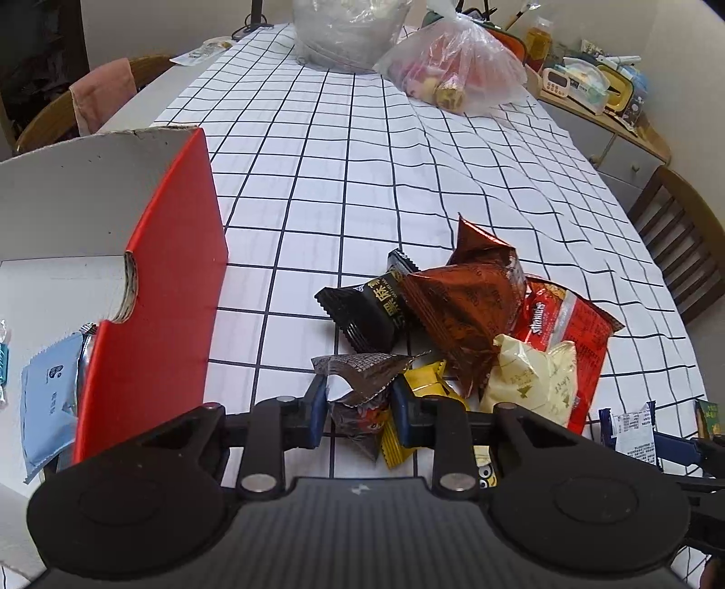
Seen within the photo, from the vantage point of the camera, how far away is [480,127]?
1.417ft

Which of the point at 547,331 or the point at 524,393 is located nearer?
the point at 524,393

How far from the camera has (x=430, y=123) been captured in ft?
1.348

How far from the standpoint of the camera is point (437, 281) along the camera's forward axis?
0.566ft

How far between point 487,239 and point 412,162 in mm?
176

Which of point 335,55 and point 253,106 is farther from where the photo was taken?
point 335,55

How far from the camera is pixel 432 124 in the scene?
40.9 centimetres

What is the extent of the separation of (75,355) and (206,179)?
0.427ft

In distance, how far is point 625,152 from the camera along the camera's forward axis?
66.5cm

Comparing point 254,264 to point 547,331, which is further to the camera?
point 254,264

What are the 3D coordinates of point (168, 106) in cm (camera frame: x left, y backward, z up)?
(26.8, -36.5, 27.6)

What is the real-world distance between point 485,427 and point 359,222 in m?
0.215

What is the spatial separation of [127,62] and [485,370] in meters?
0.842

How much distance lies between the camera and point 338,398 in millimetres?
129

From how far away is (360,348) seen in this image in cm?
19.5

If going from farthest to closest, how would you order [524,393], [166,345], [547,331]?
1. [547,331]
2. [524,393]
3. [166,345]

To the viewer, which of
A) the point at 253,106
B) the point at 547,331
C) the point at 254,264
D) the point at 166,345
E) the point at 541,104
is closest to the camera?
the point at 166,345

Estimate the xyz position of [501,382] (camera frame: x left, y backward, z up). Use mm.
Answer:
(-77, -168, -43)

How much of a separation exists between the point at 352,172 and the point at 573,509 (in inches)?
12.57

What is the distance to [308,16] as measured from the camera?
425 mm

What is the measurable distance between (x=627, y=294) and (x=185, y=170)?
1.313 feet

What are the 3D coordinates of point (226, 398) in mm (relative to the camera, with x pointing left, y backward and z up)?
(77, -181, -56)

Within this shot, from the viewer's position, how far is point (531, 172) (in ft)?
1.243
